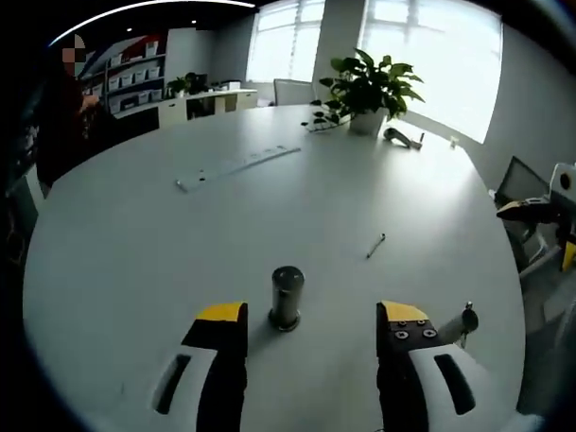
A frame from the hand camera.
From where the camera stands, is the white power strip at x=237, y=167 or the potted plant at x=364, y=85 closer? -> The white power strip.
How far from the camera would you say the bare pin at x=286, y=297 is? Report lengths in centimeters. Roughly is fine. -> 12 cm.
What's the range from the camera to the spot at x=347, y=288? Report lengths in centimeters. Roughly is fine. -> 18 cm.
depth of the spot at x=248, y=140
Report lengths in centimeters. Roughly is fine. -> 51 cm.
Straight-line distance, the bare pin at x=286, y=297 to the white power strip at x=237, y=167? Report lengths in centimeters. Roughly is fine. -> 31 cm.
Do you think the spot at x=208, y=102 or the spot at x=314, y=294 is closer to the camera? -> The spot at x=314, y=294.
